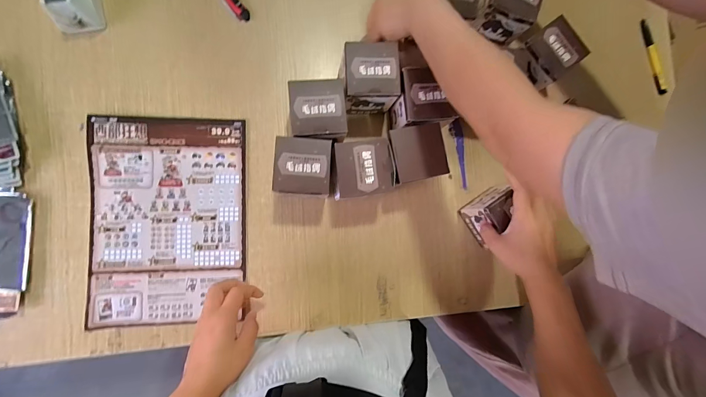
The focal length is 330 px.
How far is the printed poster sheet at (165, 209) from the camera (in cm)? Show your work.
Opposite edges: (163, 117), (163, 325)
Actual size ≈ 29.6 cm
Size in pixels = 325 - 117 = 208 px
Depth = focal length · actual size / size in pixels = 330 · 29.6 / 208 = 47.0 cm
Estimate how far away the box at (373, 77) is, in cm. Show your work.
Opposite edges: (370, 42), (370, 111)
Actual size ≈ 9.9 cm
Size in pixels = 111 - 42 = 69 px
Depth = focal length · actual size / size in pixels = 330 · 9.9 / 69 = 47.3 cm
